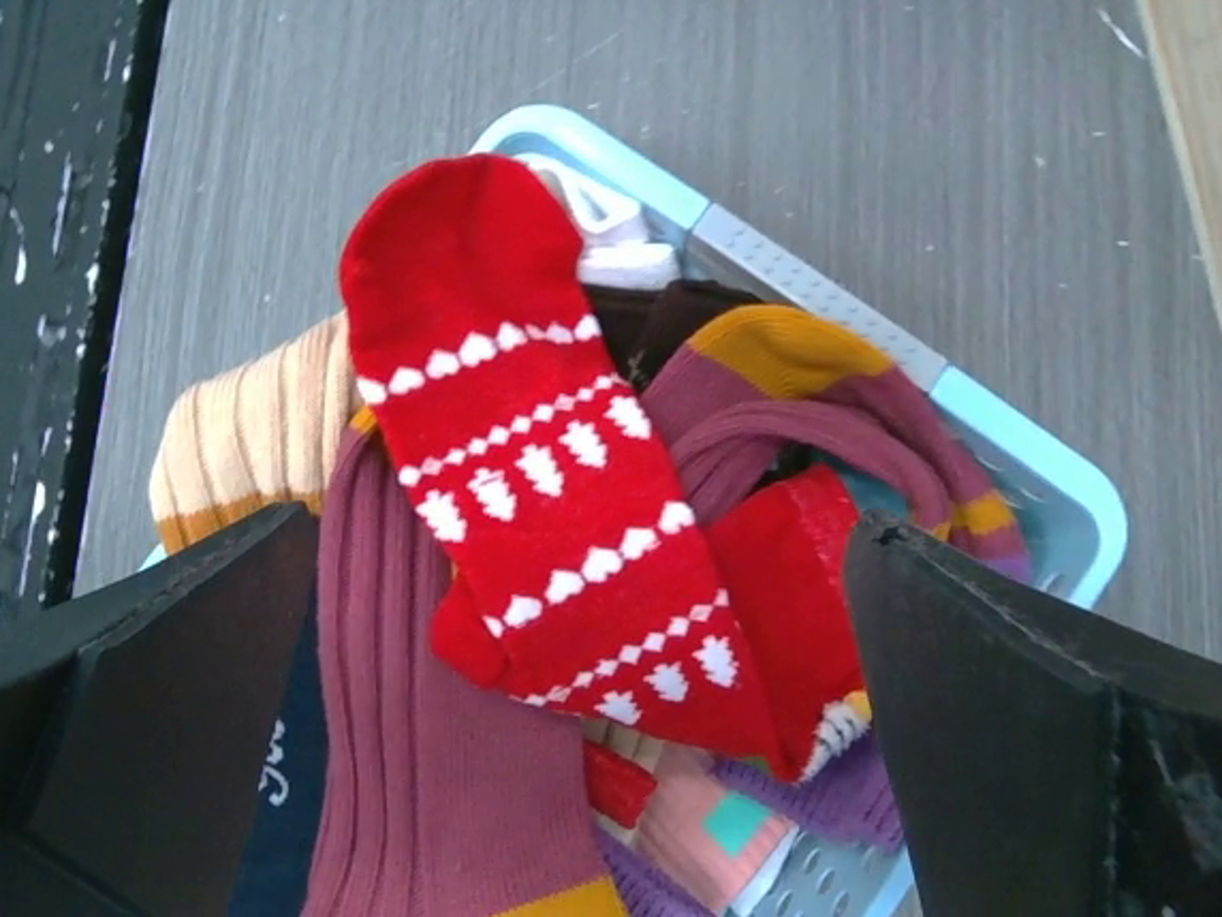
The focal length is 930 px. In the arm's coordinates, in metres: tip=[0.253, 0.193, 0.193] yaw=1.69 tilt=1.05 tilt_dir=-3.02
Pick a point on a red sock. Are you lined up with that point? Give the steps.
Red sock: at (582, 618)
Where the gripper would land if lowered straight down: (573, 548)
Offset right in the image ≈ 0.002 m
Offset up in the image ≈ -0.017 m
Image right, in the arm's axes = (cos(yaw), sin(yaw)) = (cos(1.69), sin(1.69)) = (-0.119, 0.993)
Image up, in the arm's axes = (-sin(yaw), cos(yaw)) = (-0.993, -0.119)
Move = offset right * image right + offset up * image up = 0.002 * (-0.119, 0.993) + (-0.017) * (-0.993, -0.119) = (0.017, 0.004) m
Goal = tip + move = (0.253, 0.193) + (0.017, 0.004) = (0.270, 0.197) m
Length of the move = sqrt(0.017^2 + 0.004^2) = 0.017 m
Lined up (within 0.02 m)? 0.017 < 0.02, so yes
